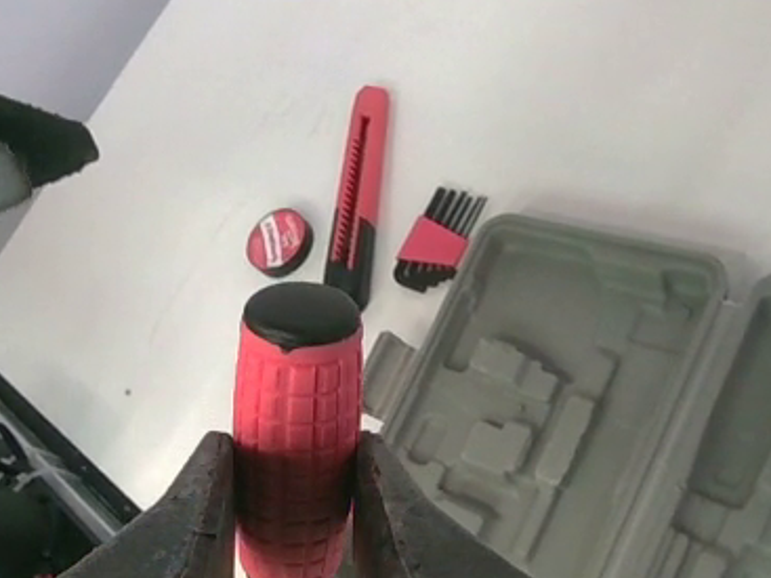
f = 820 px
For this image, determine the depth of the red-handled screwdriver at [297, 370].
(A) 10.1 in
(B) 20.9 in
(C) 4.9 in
C
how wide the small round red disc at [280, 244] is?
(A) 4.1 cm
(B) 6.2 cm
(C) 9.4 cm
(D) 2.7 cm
A
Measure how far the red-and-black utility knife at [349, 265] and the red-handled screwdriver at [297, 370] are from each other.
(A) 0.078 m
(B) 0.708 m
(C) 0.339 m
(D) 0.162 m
C
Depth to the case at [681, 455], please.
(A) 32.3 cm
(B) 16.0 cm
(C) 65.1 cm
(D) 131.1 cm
A
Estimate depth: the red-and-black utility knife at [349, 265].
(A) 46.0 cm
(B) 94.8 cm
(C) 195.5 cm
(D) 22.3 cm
A
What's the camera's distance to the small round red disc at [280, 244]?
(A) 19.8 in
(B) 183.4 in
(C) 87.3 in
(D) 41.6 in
A
